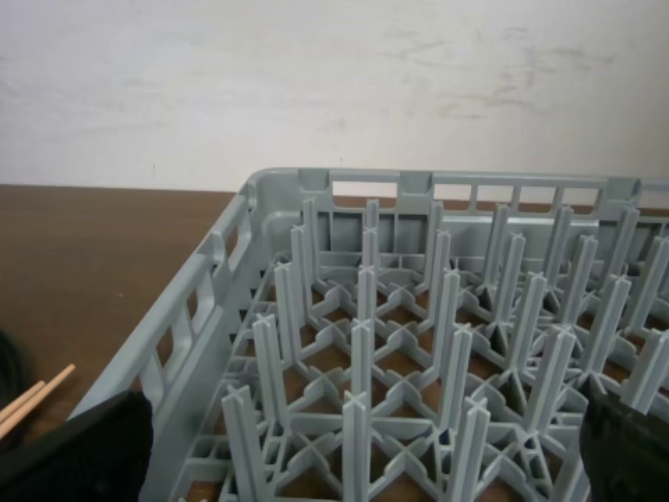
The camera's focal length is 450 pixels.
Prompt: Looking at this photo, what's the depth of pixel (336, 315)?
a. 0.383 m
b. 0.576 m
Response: a

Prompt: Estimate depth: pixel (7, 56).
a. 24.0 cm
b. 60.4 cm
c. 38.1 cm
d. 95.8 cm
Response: b

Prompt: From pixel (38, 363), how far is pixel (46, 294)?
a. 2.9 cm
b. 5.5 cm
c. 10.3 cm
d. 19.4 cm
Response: c

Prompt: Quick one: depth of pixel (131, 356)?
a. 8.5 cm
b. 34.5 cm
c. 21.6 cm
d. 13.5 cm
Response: c

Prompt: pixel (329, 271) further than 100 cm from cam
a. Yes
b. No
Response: b

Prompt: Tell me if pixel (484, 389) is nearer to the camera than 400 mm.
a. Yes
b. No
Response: a

